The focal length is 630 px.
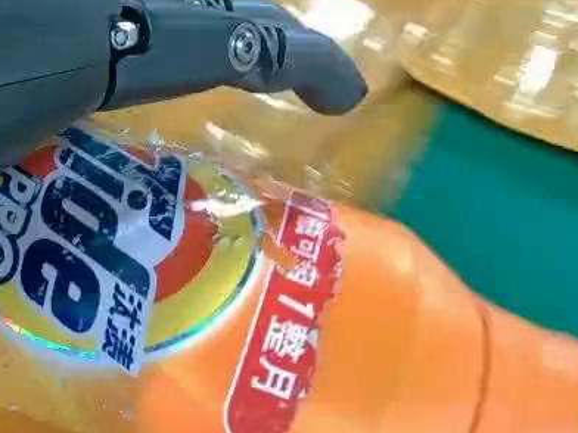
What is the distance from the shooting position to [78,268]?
11.1 centimetres

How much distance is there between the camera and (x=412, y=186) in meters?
0.26

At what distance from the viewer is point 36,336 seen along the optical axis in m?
0.11

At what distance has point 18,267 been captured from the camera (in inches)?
4.32

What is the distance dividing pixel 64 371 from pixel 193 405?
0.081ft

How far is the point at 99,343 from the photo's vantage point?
0.11m

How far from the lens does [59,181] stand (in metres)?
0.11

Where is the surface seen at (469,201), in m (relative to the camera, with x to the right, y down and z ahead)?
(0.069, -0.006, 0.264)

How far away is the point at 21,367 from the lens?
4.32 inches

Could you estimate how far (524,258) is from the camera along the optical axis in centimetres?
25.2

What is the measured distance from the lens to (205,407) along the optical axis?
11.2cm

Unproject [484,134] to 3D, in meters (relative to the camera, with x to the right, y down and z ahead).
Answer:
(0.081, -0.034, 0.286)

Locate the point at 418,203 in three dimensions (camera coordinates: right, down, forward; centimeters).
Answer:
(4.9, -0.4, 25.8)
